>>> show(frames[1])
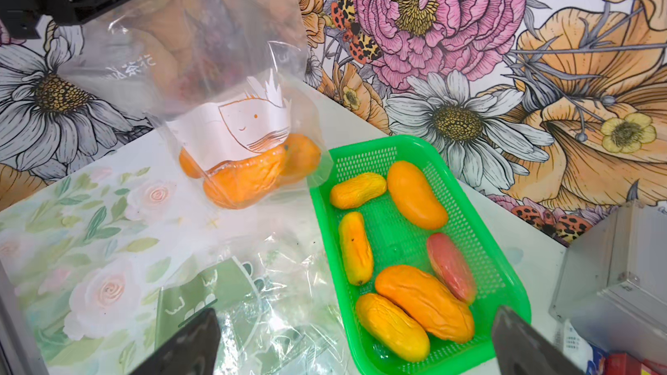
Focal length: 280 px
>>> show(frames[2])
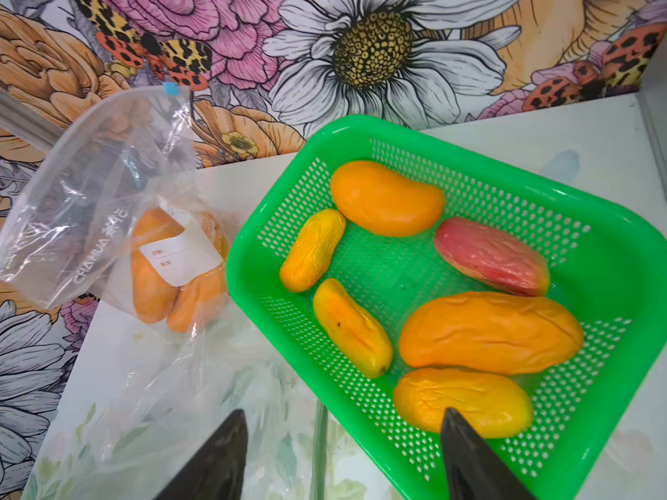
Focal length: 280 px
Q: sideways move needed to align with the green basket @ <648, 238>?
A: right 223 mm
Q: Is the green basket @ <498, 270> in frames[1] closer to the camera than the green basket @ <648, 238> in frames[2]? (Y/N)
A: N
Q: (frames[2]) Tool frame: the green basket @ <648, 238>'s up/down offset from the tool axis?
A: up 7 mm
